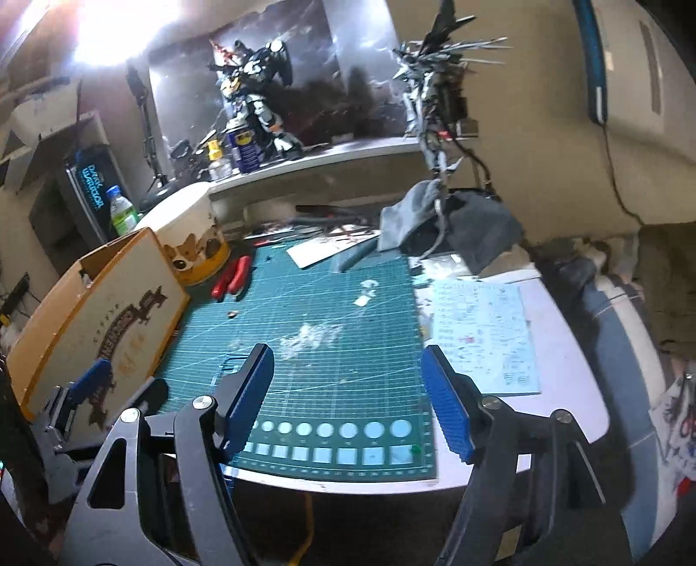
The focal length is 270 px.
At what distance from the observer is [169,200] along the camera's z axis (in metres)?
0.426

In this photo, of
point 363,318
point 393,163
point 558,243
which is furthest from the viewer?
point 558,243

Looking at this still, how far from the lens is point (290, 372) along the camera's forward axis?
266 millimetres

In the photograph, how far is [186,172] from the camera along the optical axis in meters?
0.474

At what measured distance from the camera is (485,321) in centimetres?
26.3

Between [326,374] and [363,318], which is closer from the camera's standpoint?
[326,374]

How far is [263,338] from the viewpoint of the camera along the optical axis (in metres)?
0.312

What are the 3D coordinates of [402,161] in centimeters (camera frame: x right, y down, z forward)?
(11.5, -24.3, 50.6)

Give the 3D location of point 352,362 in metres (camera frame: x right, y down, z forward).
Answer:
(0.006, 0.083, 0.264)

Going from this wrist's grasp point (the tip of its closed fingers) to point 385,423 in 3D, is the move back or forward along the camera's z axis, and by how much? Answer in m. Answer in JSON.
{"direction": "forward", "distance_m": 0.076}

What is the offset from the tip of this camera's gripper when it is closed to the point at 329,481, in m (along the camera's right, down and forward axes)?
(-0.014, 0.126, 0.043)

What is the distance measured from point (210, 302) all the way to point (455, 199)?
0.401 metres

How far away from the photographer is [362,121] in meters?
0.480

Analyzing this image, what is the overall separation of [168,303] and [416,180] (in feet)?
1.699

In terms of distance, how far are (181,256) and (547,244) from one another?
0.875 meters

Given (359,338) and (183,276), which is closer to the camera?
(359,338)

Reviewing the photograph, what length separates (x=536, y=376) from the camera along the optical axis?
197 millimetres

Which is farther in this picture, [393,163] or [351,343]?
[393,163]

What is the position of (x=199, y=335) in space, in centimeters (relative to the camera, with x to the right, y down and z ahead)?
(-20.8, 7.9, 33.6)

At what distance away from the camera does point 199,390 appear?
26.1 cm

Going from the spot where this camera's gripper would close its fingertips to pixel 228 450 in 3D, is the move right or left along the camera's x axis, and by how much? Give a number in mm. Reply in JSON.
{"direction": "left", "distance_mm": 35}

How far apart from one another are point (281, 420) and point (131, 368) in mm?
216

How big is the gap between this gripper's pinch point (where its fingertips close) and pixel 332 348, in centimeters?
15.8

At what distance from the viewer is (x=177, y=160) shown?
0.455 metres

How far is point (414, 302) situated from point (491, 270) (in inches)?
4.70

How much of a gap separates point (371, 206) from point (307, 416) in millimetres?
396

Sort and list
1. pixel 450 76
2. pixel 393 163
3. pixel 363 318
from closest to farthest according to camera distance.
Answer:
pixel 363 318 < pixel 450 76 < pixel 393 163
